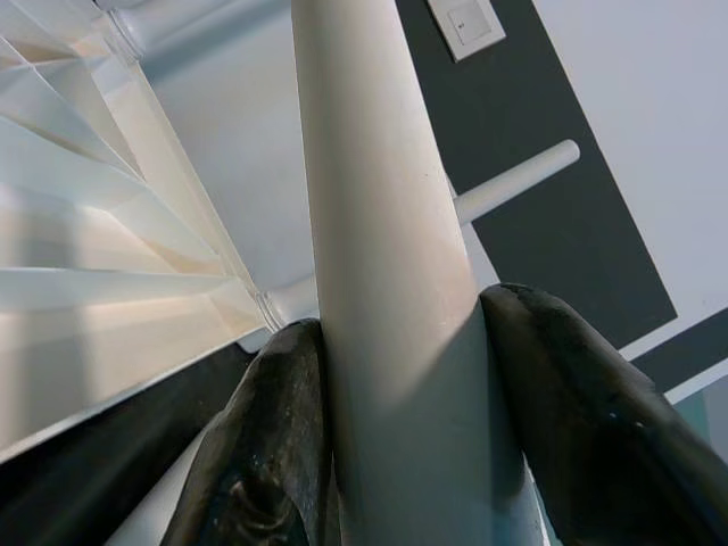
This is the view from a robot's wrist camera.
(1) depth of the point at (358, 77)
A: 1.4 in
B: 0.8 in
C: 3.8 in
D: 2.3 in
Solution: C
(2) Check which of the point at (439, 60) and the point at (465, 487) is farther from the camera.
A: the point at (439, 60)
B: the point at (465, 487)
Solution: A
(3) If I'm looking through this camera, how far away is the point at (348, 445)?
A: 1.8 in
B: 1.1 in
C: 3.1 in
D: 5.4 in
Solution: C
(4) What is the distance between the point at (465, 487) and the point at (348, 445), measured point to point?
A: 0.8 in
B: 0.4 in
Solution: A
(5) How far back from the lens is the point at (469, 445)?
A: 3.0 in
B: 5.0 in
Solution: A
